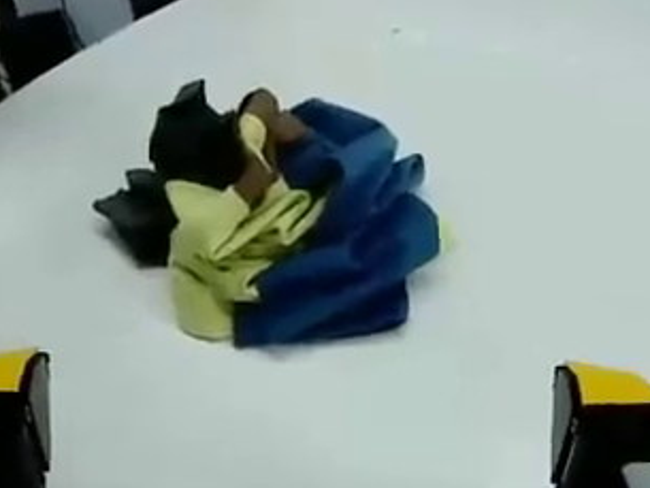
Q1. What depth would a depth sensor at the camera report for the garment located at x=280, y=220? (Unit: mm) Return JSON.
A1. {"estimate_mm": 219}

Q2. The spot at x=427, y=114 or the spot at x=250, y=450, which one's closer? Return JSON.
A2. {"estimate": "spot at x=250, y=450"}

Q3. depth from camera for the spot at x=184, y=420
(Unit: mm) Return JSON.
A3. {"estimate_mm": 194}

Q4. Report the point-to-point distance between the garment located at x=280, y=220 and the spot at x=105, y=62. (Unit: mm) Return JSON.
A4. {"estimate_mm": 498}

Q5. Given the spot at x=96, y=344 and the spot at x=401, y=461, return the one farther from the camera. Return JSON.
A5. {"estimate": "spot at x=96, y=344"}

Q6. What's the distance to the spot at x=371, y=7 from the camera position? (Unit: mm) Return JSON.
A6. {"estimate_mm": 587}

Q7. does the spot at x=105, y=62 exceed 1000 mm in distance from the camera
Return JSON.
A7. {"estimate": false}

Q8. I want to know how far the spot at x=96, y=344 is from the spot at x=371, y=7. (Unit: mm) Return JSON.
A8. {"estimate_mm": 574}

